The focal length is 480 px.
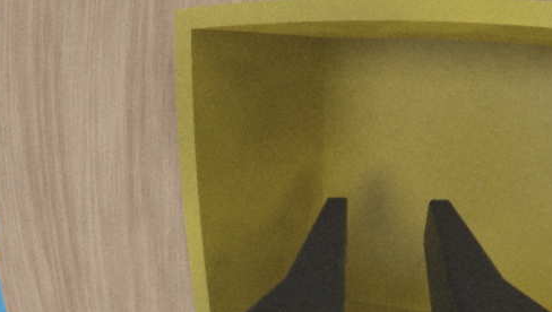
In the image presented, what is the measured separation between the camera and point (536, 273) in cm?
15.9

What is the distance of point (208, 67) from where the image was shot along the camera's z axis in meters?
0.116

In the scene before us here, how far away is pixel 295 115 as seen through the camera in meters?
0.165

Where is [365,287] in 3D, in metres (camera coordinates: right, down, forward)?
(0.038, 0.056, 0.194)

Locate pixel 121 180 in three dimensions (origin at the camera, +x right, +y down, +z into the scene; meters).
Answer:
(-0.084, 0.012, 0.251)

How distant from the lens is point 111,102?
0.244 metres

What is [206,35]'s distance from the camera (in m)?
0.114

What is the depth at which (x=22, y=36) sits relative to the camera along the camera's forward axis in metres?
0.273

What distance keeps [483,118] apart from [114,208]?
197 millimetres

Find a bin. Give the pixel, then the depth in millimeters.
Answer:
(540, 172), 153 millimeters

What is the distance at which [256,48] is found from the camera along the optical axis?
13.6 centimetres

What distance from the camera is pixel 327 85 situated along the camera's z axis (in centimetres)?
18.4
